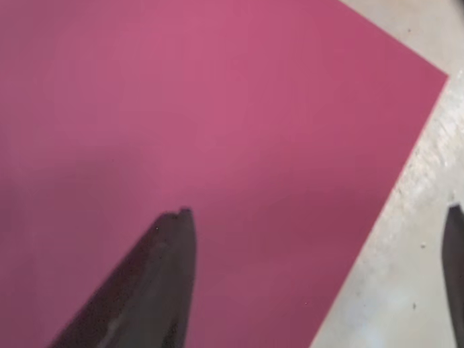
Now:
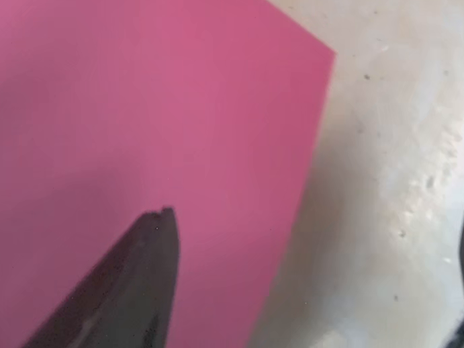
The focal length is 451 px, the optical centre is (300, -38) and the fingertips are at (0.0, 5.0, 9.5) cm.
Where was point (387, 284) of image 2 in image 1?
[407, 293]
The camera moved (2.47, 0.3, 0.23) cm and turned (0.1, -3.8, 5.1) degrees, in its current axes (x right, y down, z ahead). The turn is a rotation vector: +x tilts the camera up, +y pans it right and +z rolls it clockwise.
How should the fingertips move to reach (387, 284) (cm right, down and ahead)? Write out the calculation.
Same point in image 1: (407, 293)
Lens distortion: small
Corrected for the turn = (407, 293) rotated by (-0.1, 3.8, -5.1) degrees = (469, 289)
Parallax in x = 469 - 387 = 82 px
Pixels from centre = 469 - 300 = 169 px
Depth = (focal length * move right - pixels from centre * move ahead) / parallax = (451 * 2.47 - 169 * 0.23) / 82 = (1113.97 - 38.87) / 82 = 1075.1 / 82 = 13.1 cm
Right of the camera ≈ 2.5 cm
Down from the camera ≈ 8.8 cm
From the fingertips = (right, down, depth) - fingertips = (2.5, 8.8, 13.1) - (0.0, 5.0, 9.5) = (2.5, 3.8, 3.6) cm
Between the fingers? no
